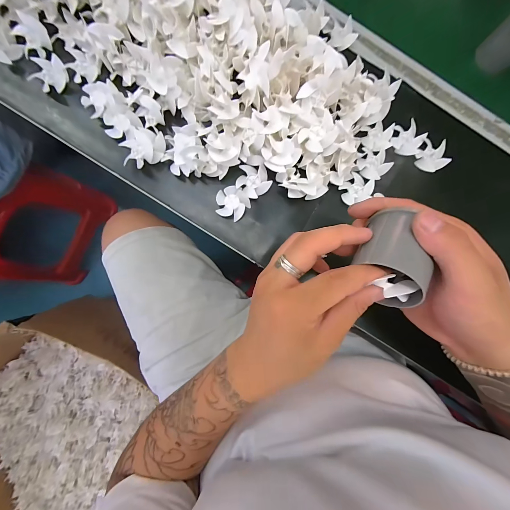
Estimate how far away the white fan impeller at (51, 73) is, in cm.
29.5
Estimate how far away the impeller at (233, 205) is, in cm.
30.5
